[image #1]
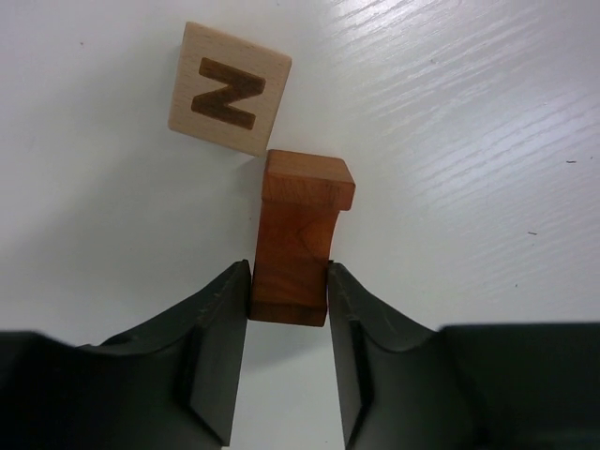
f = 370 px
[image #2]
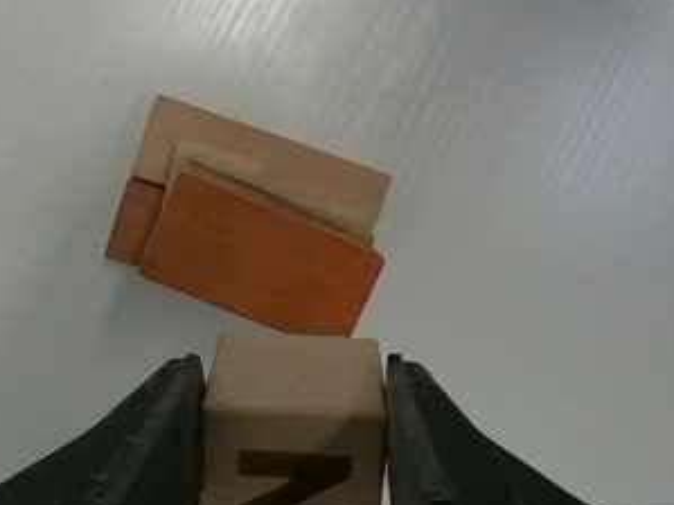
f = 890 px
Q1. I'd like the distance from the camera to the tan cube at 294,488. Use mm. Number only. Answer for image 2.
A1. 140

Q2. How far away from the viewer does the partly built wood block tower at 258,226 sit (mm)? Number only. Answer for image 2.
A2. 232

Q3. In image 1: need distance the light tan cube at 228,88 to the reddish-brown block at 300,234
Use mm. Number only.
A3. 60

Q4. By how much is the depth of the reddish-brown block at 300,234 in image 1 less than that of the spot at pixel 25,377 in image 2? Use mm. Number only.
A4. 192

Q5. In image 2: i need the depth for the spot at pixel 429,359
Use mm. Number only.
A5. 356

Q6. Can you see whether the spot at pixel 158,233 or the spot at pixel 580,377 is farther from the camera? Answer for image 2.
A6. spot at pixel 580,377

